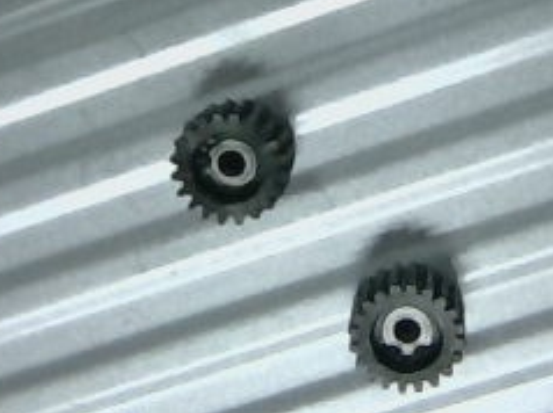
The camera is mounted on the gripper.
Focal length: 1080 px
The small black toothed gear at pixel column 407, row 325 measures 0.02 metres across.
The small black toothed gear at pixel column 407, row 325 is at a depth of 0.20 metres.
